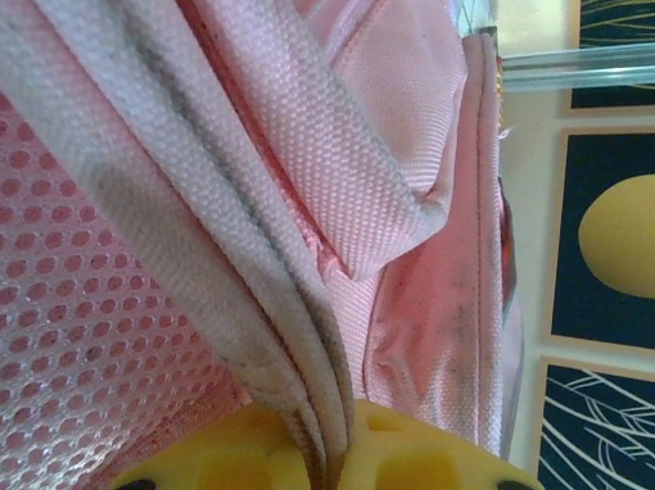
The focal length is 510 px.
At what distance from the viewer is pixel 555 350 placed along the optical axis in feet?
2.427

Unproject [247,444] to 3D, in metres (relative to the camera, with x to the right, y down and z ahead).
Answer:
(-0.012, 0.029, 0.073)

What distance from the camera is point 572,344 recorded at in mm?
734

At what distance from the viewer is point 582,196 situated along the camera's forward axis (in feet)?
2.530

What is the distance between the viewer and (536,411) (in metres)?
0.732

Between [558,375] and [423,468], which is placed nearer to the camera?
[423,468]

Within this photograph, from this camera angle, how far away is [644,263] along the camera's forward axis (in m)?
0.724

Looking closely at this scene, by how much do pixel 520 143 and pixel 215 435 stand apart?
83.5 centimetres

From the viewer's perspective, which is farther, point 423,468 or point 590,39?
point 590,39

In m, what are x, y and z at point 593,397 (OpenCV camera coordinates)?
(0.365, 0.209, 0.711)

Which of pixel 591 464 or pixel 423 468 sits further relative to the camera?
pixel 591 464

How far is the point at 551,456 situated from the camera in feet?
2.339

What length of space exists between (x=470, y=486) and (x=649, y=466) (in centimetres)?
76.6

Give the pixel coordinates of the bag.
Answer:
[281,317]

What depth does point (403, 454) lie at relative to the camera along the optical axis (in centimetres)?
7.3

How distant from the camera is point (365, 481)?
66 millimetres

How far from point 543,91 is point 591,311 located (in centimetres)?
35.3
